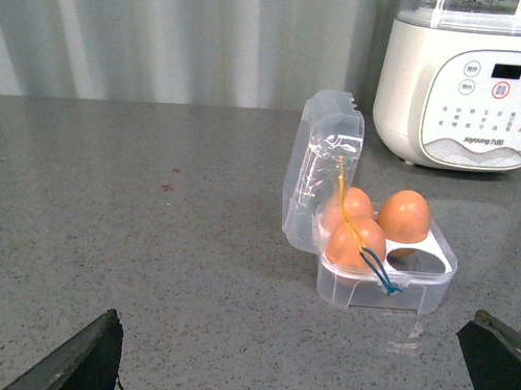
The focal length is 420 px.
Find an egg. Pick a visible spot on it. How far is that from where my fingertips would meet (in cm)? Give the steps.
Where the fingertips would meet: pixel (290, 325), depth ≈ 10.2 cm
Egg: pixel (344, 246), depth ≈ 29.3 cm
Forward = object depth - fingertip depth = 29.3 - 10.2 = 19.1 cm
Right of the fingertips ≈ 5.4 cm
Down from the fingertips ≈ -1.5 cm
Distance = √(forward² + right² + down²) = √(19.1² + 5.4² + (-1.5)²) = 19.9 cm
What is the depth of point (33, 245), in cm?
35.6
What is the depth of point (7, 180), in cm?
45.9
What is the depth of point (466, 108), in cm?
46.6
